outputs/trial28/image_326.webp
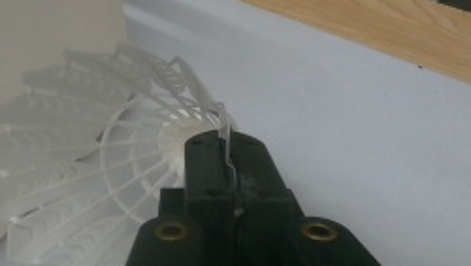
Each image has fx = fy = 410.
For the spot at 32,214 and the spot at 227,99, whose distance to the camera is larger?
The spot at 227,99.

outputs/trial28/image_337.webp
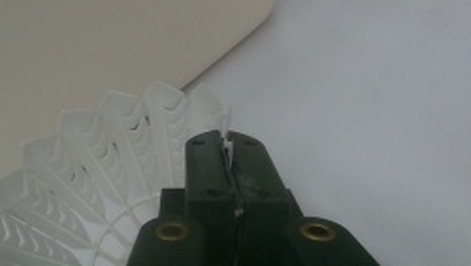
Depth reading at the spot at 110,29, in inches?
About 7.8 inches.

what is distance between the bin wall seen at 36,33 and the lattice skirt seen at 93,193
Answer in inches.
About 2.9 inches.

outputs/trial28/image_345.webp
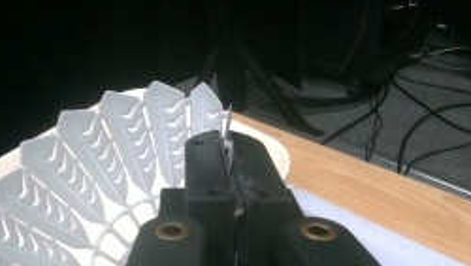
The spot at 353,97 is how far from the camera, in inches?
About 65.5 inches.

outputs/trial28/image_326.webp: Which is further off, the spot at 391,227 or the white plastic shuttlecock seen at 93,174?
The spot at 391,227.

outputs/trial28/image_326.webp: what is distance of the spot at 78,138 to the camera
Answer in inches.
About 6.0 inches.

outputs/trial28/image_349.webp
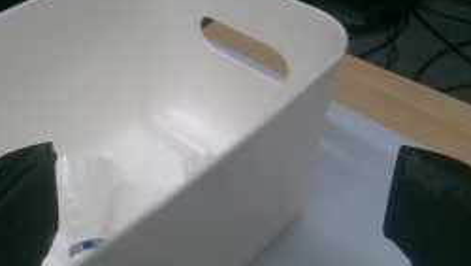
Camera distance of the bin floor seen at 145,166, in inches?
About 13.4 inches.

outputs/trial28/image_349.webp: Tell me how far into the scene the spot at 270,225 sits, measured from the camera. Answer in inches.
About 10.3 inches.

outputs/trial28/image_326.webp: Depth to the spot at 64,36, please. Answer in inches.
About 6.4 inches.

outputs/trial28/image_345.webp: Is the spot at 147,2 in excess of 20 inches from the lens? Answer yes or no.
Yes.

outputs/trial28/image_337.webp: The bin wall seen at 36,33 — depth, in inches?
About 6.7 inches.

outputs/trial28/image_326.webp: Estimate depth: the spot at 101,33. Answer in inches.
About 7.2 inches.

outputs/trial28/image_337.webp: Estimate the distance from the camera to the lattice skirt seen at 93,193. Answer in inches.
About 6.3 inches.

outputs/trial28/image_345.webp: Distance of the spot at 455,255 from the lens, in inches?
About 15.5 inches.

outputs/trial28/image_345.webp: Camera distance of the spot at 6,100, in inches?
About 42.2 inches.

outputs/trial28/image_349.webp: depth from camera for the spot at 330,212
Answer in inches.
About 12.4 inches.

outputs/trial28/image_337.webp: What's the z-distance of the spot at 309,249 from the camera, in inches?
About 2.7 inches.

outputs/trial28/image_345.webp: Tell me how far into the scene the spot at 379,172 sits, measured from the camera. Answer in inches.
About 19.2 inches.

